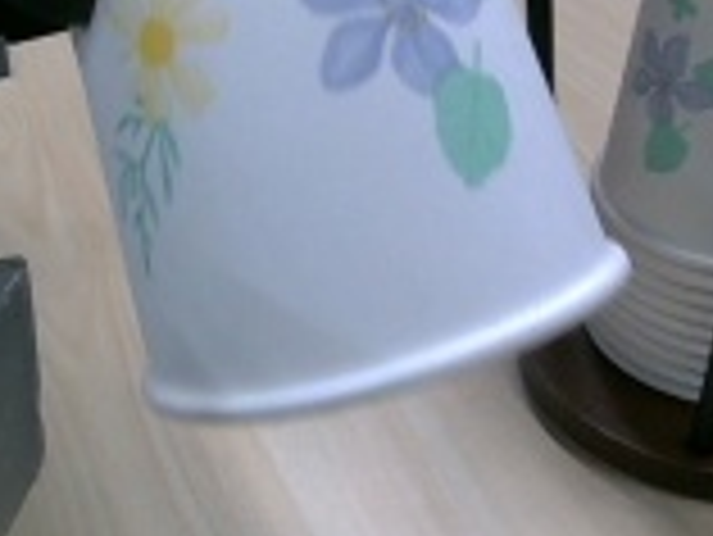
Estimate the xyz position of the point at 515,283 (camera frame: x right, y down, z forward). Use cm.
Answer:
(1.8, 0.2, 11.4)

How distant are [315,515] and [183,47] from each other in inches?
6.39

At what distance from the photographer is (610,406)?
0.258 metres

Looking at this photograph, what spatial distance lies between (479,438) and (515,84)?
6.38 inches

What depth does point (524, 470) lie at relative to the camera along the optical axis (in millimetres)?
257

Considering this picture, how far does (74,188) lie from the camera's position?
1.237ft

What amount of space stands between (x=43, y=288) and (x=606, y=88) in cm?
24.4

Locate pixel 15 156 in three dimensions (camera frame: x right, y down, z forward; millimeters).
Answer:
(-139, -46, 399)

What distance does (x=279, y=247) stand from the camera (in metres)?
0.113

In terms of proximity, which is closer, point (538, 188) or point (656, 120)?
point (538, 188)

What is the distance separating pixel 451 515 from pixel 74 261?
16.6 cm

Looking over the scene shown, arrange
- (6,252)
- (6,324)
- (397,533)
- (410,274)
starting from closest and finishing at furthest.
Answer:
(6,324) < (410,274) < (397,533) < (6,252)

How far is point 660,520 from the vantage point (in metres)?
0.243

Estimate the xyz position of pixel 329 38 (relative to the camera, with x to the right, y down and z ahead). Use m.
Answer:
(-0.003, -0.026, 0.110)

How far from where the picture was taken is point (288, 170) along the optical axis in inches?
4.39

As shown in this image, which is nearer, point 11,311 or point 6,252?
point 11,311

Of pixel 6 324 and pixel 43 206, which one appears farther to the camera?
pixel 43 206

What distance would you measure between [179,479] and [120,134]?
6.26 inches

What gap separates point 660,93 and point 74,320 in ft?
0.632

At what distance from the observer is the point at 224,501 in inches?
10.01

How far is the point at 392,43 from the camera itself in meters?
0.111

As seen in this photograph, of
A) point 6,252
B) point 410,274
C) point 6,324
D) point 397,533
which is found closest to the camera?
point 6,324

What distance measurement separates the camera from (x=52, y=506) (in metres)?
0.257
